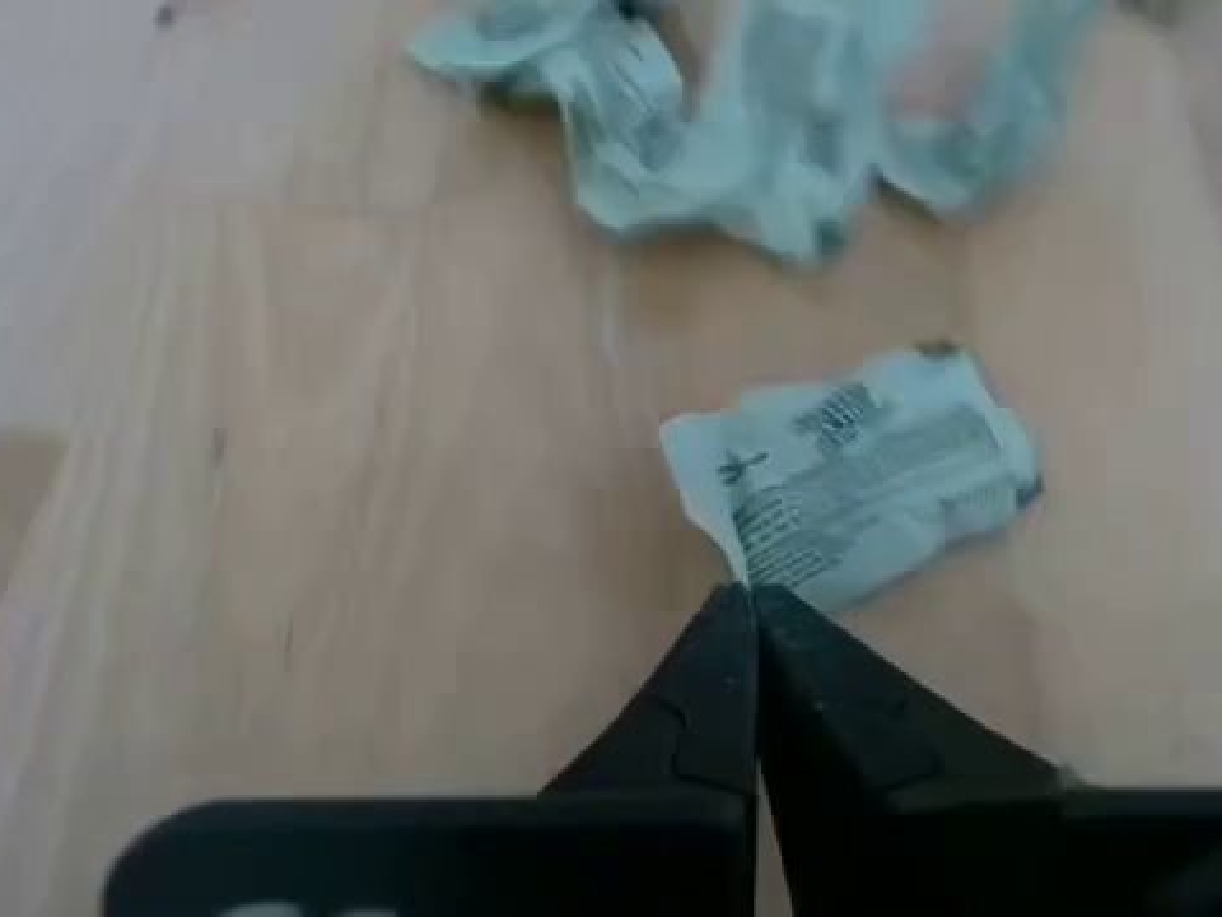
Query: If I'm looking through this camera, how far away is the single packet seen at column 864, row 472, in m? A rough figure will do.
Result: Roughly 0.12 metres.
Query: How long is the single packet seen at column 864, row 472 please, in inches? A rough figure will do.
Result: It comes to about 2 inches.
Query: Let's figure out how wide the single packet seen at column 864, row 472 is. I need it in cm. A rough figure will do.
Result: Roughly 3 centimetres.
